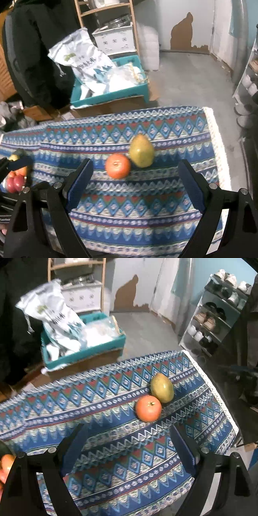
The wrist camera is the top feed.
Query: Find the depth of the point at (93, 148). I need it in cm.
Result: about 35.8 centimetres
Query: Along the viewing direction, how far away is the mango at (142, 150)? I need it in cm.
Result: about 27.2 centimetres
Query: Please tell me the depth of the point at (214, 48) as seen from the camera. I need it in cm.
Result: about 103.2 centimetres
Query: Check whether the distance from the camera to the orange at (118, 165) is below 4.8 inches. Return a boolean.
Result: false
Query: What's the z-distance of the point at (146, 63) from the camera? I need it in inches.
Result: about 40.0 inches
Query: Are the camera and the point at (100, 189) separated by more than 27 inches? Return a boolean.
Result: false
